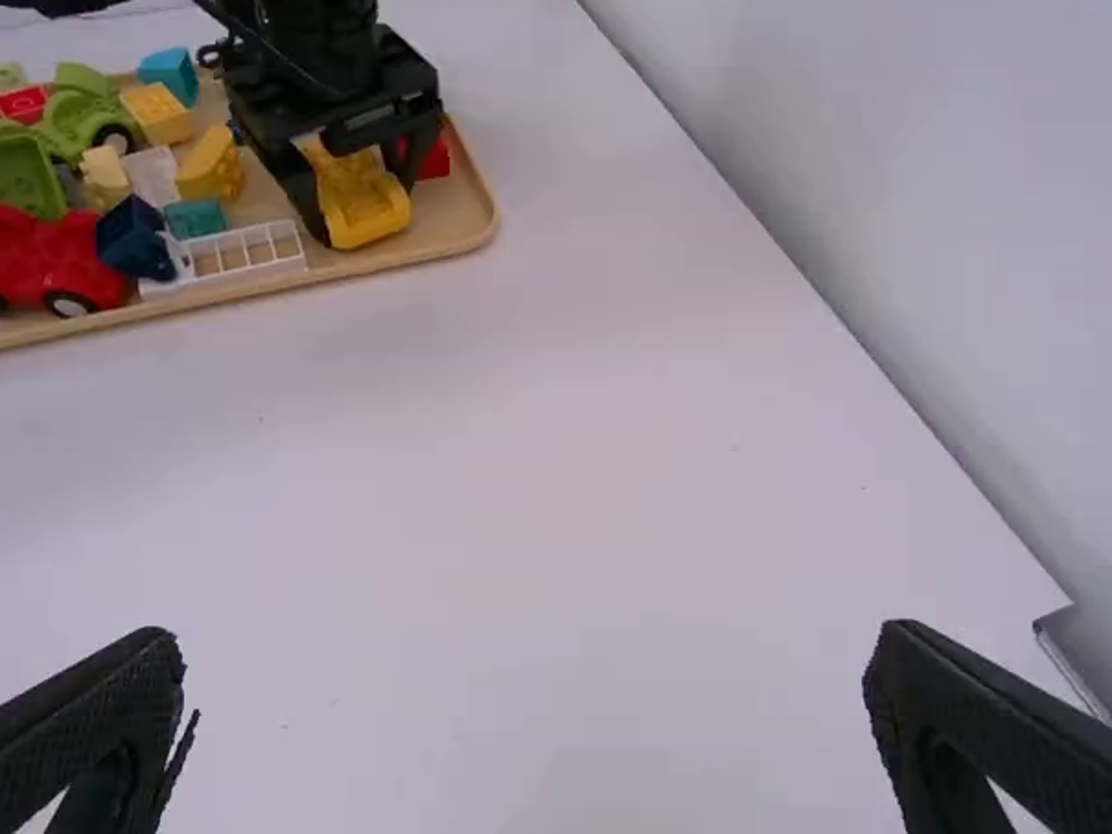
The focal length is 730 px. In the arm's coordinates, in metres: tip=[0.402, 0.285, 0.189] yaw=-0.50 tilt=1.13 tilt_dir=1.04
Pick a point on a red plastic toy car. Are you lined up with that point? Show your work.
Red plastic toy car: pixel (26, 264)
Where the gripper would land, going straight down: below the picture
Gap right in the picture ≈ -0.270 m
Gap up in the picture ≈ 0.277 m
Picture right, in the arm's axes = (cos(yaw), sin(yaw)) = (cos(-0.50), sin(-0.50)) = (0.878, -0.479)
Picture up, in the arm's axes = (-sin(yaw), cos(yaw)) = (0.479, 0.878)
Move = gap right * picture right + gap up * picture up = -0.270 * (0.878, -0.479) + 0.277 * (0.479, 0.878) = (-0.104, 0.373) m
Target = tip + move = (0.402, 0.285) + (-0.104, 0.373) = (0.298, 0.658) m
Distance to move = sqrt((-0.104)^2 + 0.373^2) = 0.387 m
Lined up (within 0.02 m)? 0.387 >= 0.02, so no
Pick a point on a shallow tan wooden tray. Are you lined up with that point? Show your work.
Shallow tan wooden tray: pixel (461, 242)
Where the gripper would land, going straight down: below the picture
Gap right in the picture ≈ -0.032 m
Gap up in the picture ≈ 0.338 m
Picture right, in the arm's axes = (cos(yaw), sin(yaw)) = (cos(-0.50), sin(-0.50)) = (0.878, -0.479)
Picture up, in the arm's axes = (-sin(yaw), cos(yaw)) = (0.479, 0.878)
Move = gap right * picture right + gap up * picture up = -0.032 * (0.878, -0.479) + 0.338 * (0.479, 0.878) = (0.134, 0.312) m
Target = tip + move = (0.402, 0.285) + (0.134, 0.312) = (0.536, 0.597) m
Distance to move = sqrt(0.134^2 + 0.312^2) = 0.340 m
Lined up (within 0.02 m)? 0.340 >= 0.02, so no
